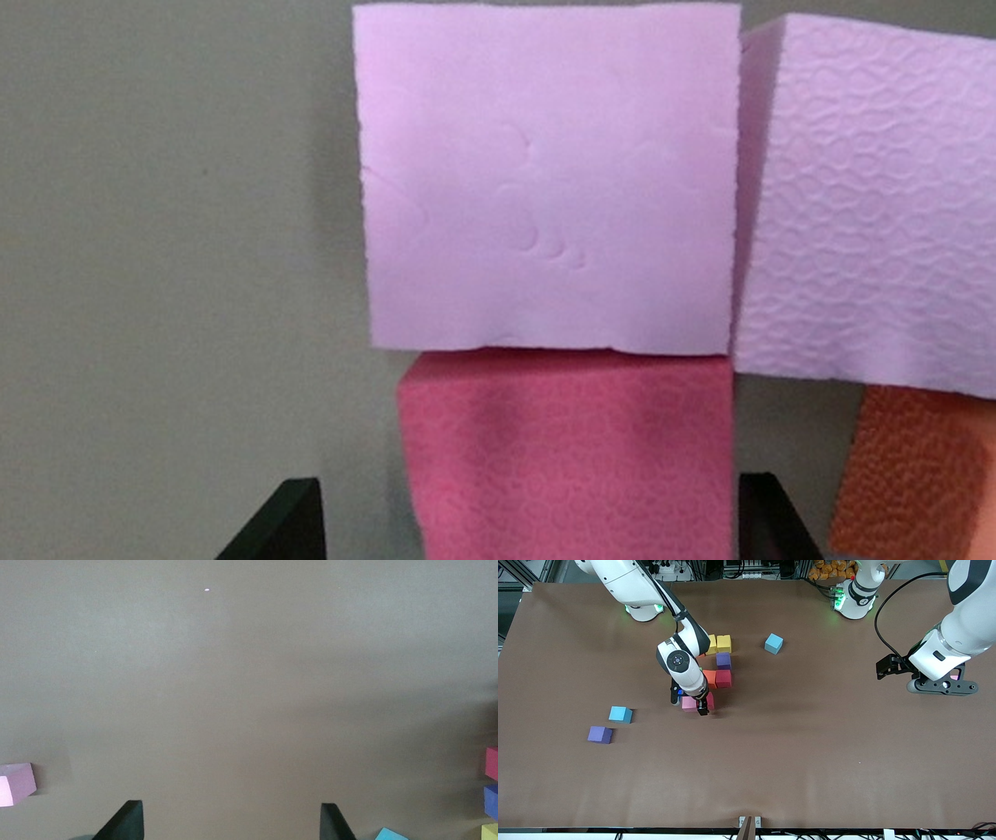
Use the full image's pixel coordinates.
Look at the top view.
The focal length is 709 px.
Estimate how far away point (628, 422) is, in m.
0.126
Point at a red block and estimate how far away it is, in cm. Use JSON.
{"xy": [568, 509], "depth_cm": 12.9}
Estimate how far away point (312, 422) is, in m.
0.193
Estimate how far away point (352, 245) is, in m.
0.184
